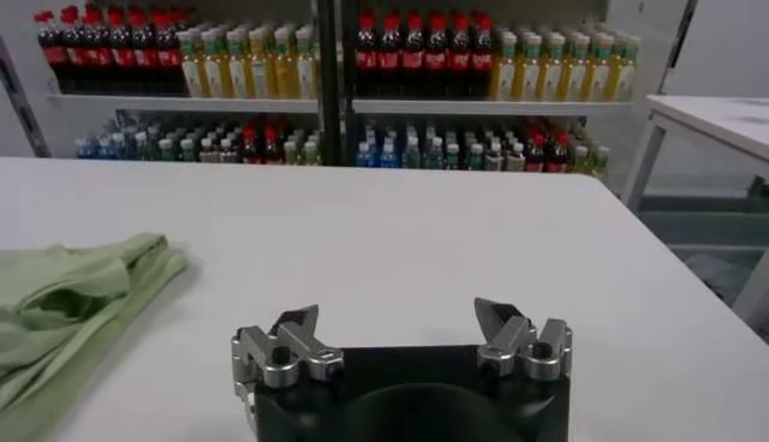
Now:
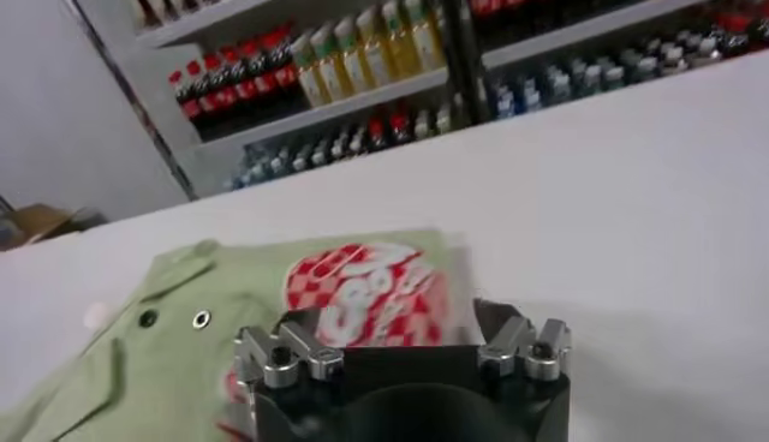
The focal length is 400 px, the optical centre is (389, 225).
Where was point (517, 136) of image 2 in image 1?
[294, 182]
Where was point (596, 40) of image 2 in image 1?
[448, 117]
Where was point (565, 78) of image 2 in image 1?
[415, 140]
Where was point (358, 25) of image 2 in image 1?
[250, 38]
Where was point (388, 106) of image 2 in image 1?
[268, 115]
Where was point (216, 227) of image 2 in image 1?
[13, 189]
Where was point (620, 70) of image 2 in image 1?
[457, 147]
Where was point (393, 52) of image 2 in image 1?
[277, 71]
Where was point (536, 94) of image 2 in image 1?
[391, 145]
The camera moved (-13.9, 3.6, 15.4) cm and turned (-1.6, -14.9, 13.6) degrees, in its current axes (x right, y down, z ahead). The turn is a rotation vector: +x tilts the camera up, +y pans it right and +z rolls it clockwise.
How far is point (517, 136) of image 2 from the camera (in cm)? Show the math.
Same point in image 1: (294, 182)
Lens distortion: small
With the camera's turn undone = (294, 182) rotated by (1.6, 14.9, -13.6) degrees = (390, 183)
Parallax in x = 390 − 517 = -127 px
Pixels from centre = 390 − 389 = 1 px
Depth = (focal length × move right − pixels from centre × move ahead) / parallax = (400 × (-13.9) − 1 × 15.4) / (-127) = (-5560 − 15.4) / (-127) = -5575.4 / (-127) = 43.9 cm
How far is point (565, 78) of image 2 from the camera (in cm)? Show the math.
Same point in image 1: (415, 140)
Lens distortion: small
With the camera's turn undone = (415, 140) rotated by (1.6, 14.9, -13.6) degrees = (499, 107)
Parallax in x = 499 − 565 = -66 px
Pixels from centre = 499 − 389 = 110 px
Depth = (focal length × move right − pixels from centre × move ahead) / parallax = (400 × (-13.9) − 110 × 15.4) / (-66) = (-5560 − 1694) / (-66) = -7254 / (-66) = 109.9 cm
